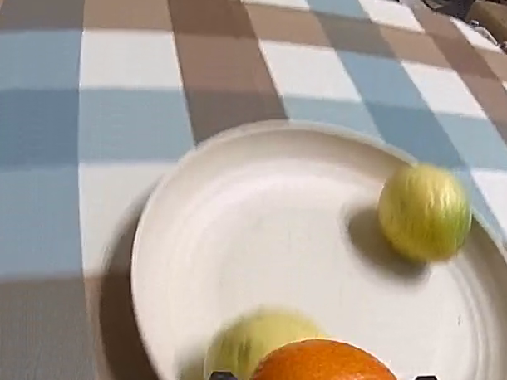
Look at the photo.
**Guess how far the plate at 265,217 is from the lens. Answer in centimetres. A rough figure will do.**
25 cm

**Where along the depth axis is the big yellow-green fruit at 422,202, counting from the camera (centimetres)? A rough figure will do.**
24 cm

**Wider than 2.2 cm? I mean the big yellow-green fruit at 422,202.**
yep

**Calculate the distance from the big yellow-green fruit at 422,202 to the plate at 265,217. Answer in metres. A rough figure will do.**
0.08 m

